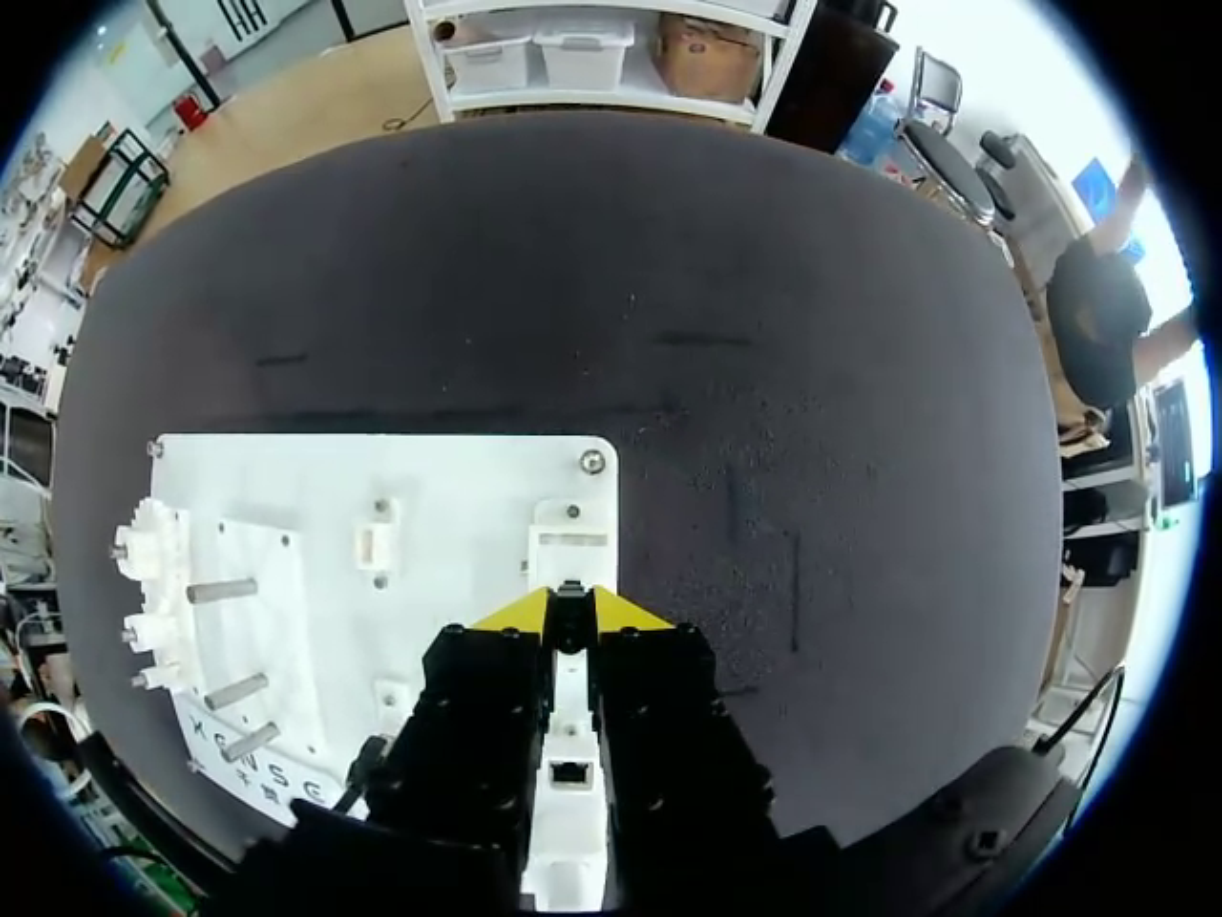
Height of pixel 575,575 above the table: 2.9 cm
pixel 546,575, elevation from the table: 2.8 cm
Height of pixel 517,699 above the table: 9.3 cm
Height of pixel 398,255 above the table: 0.0 cm
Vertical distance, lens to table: 16.1 cm
